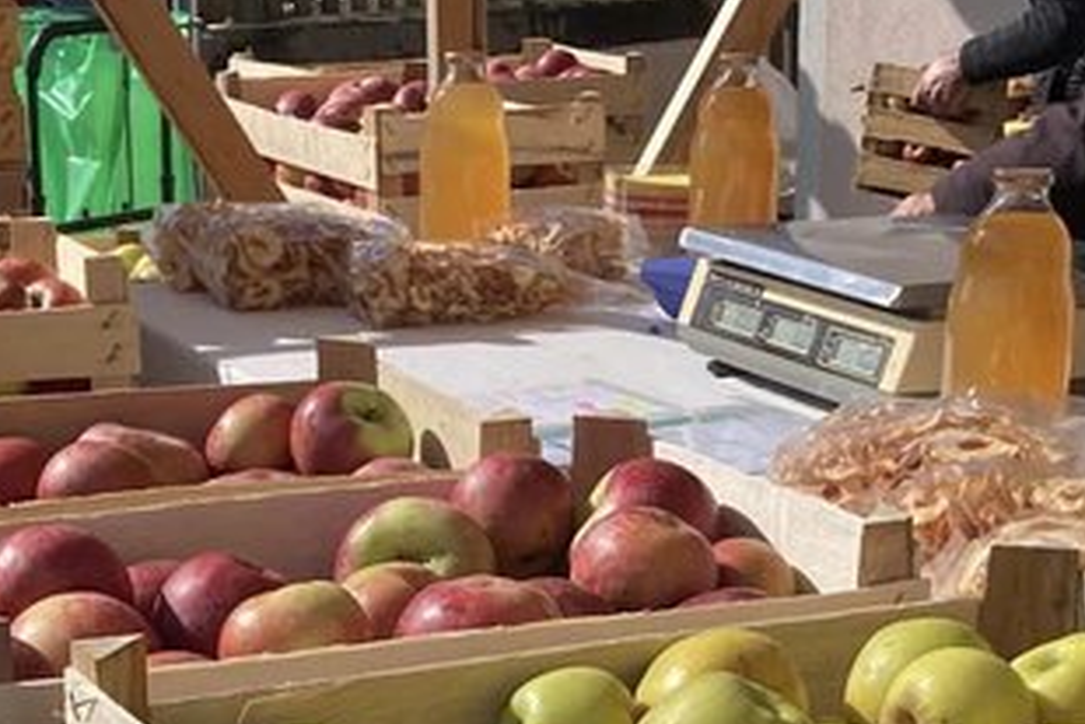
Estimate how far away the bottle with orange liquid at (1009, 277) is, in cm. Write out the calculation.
Edge pixels: (1016, 168), (1006, 410)
True size ≈ 30.1 cm
Apparent size = √((1016 − 1006)² + (410 − 168)²) = 242 px
Focal length ≈ 2470 px
Distance = focal length × true size ÷ apparent size = 2470 × 30.1 ÷ 242 = 307.2 cm
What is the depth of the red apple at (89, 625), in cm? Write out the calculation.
Edge pixels: (18, 648), (128, 602)
True size ≈ 10.0 cm
Apparent size = √((128 − 18)² + (648 − 602)²) = 119 px
Distance = focal length × true size ÷ apparent size = 2470 × 10.0 ÷ 119 = 207.6 cm
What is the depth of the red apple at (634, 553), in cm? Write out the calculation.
Edge pixels: (569, 561), (716, 561)
True size ≈ 13.6 cm
Apparent size = 716 − 569 = 147 px
Distance = focal length × true size ÷ apparent size = 2470 × 13.6 ÷ 147 = 228.5 cm
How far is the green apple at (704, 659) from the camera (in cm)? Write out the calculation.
Edge pixels: (636, 686), (802, 685)
True size ≈ 12.8 cm
Apparent size = √((802 − 636)² + (686 − 685)²) = 166 px
Distance = focal length × true size ÷ apparent size = 2470 × 12.8 ÷ 166 = 190.5 cm
